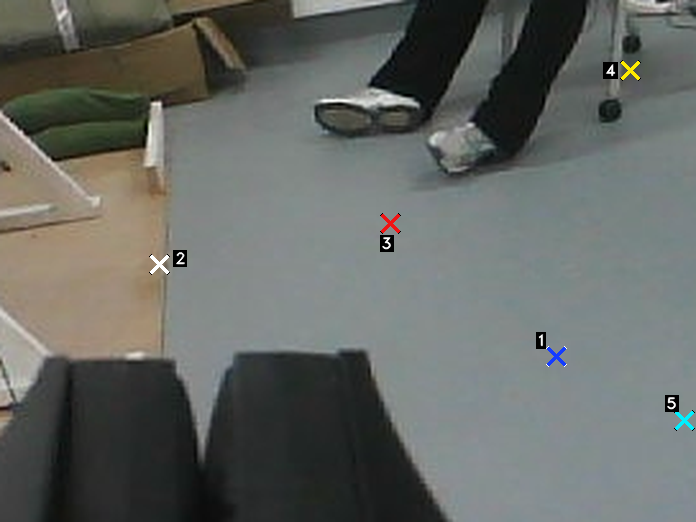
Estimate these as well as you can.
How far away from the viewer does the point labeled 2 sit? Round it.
2.7 metres
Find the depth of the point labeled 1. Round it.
2.1 metres
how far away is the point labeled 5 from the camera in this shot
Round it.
1.9 metres
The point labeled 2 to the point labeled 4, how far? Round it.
1.6 metres
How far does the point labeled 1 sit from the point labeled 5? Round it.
0.3 metres
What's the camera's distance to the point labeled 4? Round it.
3.7 metres
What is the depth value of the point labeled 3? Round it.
2.8 metres
